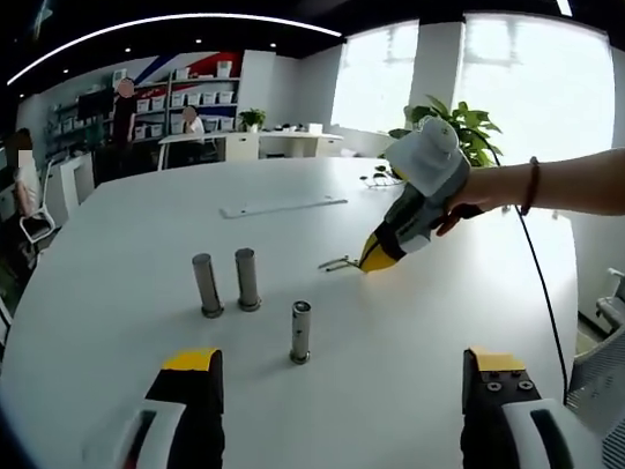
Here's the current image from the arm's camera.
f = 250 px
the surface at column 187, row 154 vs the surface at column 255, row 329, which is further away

the surface at column 187, row 154

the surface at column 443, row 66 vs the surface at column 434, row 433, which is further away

the surface at column 443, row 66

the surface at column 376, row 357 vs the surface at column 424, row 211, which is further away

the surface at column 424, row 211

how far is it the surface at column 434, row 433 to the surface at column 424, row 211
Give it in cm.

22.2 centimeters

